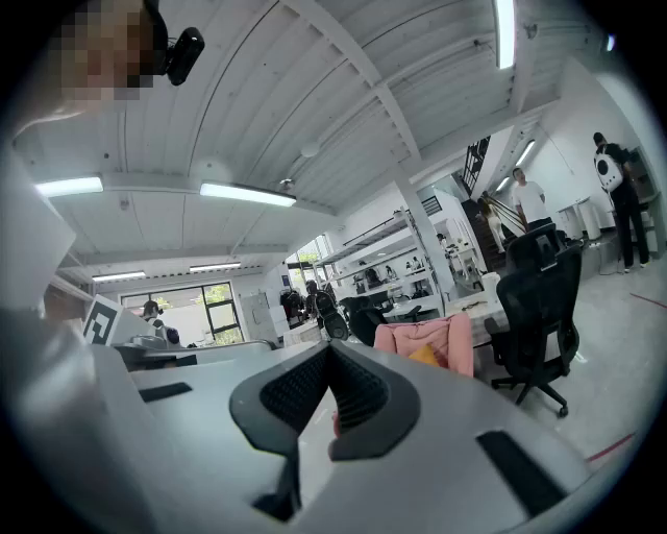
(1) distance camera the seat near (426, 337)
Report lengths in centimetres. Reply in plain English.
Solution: Seen from the camera, the seat near (426, 337) lies at a depth of 80.6 cm.
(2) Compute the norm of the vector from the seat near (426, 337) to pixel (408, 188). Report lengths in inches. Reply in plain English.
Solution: Going straight from the seat near (426, 337) to pixel (408, 188) covers 90.5 in.
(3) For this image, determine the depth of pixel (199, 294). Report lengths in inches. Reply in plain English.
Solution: The camera sees pixel (199, 294) at a depth of 148.5 in.
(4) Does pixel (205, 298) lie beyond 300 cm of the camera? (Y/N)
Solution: Y
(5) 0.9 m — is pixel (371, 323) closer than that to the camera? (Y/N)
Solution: N
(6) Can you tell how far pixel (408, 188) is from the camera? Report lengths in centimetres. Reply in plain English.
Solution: From the lens, pixel (408, 188) is about 226.6 cm away.
